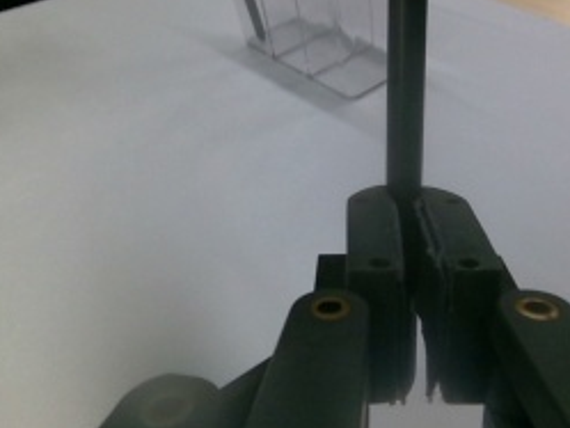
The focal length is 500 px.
Query: the camera and the spot at pixel column 74, row 163 more than 20 inches apart? Return a boolean.
Result: false
Query: depth from camera for the spot at pixel column 3, row 294
Result: I'd estimate 9.7 inches.
Query: What depth does the camera see the holder at column 317, row 12 at?
Result: Around 11.0 inches.
Query: What's the distance from my viewpoint to the spot at pixel column 475, row 131?
Result: 10.4 inches or so.
Query: Which is closer: the spot at pixel column 394, row 321, the spot at pixel column 317, row 131?
Result: That's the spot at pixel column 394, row 321.
Query: Checking: how far is the spot at pixel column 278, row 234 from the holder at column 317, row 12?
Result: Estimated: 5.2 inches.
Query: Give me the difference in range between the spot at pixel column 449, row 90 and the spot at pixel column 278, row 234, the first being farther.
Result: Around 2.2 inches, I think.
